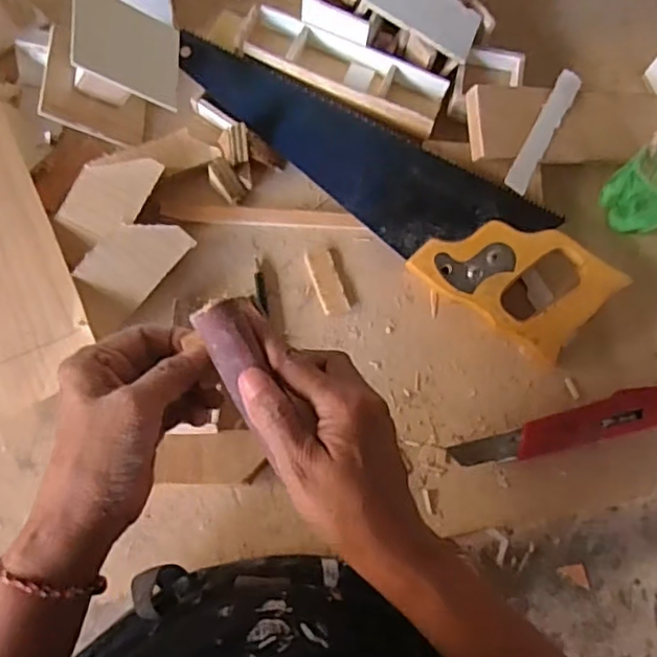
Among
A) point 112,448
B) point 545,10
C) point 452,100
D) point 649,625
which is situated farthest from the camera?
point 649,625

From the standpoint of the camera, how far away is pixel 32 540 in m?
0.28

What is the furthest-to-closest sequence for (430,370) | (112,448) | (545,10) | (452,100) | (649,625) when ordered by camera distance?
1. (649,625)
2. (545,10)
3. (452,100)
4. (430,370)
5. (112,448)

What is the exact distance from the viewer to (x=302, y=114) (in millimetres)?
541

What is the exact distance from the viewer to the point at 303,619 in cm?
29.6

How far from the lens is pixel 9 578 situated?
27.4 centimetres

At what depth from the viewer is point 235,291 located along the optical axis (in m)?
0.50

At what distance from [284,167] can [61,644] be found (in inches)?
15.12

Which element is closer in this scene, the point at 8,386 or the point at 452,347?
the point at 8,386

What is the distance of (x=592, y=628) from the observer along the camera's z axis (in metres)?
1.21

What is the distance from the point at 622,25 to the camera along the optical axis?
643 millimetres

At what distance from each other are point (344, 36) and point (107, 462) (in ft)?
1.38

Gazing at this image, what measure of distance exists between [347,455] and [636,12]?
23.72 inches

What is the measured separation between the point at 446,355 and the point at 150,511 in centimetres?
25.4

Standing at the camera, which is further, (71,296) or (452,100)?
(452,100)

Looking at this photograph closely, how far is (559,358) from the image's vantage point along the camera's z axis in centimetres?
51.2

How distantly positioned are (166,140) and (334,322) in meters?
0.20

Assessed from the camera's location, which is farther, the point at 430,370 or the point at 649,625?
the point at 649,625

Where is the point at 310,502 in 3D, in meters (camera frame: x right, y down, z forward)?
(-0.008, 0.080, 0.292)

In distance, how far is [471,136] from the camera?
52.6 centimetres

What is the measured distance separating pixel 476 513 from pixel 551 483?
65mm

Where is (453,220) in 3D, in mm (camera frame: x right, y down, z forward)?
(103, -89, 522)

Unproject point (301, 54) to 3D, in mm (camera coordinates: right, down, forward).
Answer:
(-24, -244, 567)
